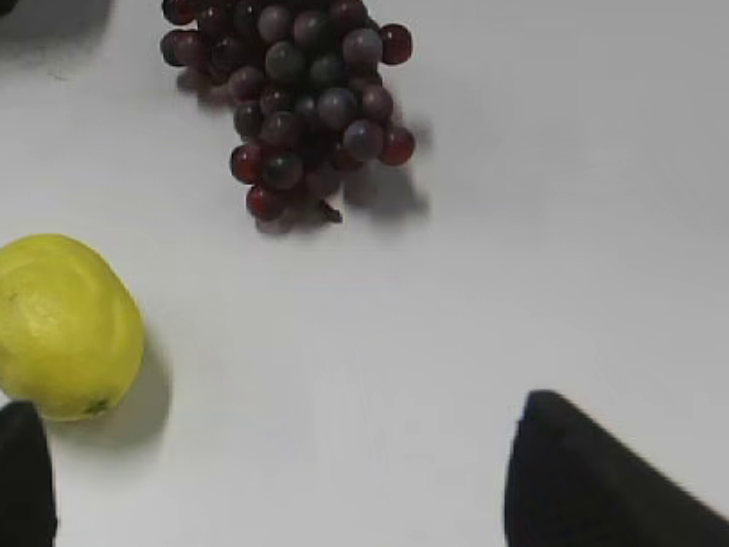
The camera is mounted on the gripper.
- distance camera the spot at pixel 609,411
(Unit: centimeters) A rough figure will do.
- 36 centimeters
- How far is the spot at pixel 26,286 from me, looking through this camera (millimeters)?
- 313 millimeters
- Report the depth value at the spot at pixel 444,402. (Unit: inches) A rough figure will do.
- 14 inches
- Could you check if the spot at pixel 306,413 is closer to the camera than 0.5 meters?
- yes
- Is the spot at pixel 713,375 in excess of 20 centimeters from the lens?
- yes
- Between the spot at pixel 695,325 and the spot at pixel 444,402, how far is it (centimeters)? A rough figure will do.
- 12 centimeters
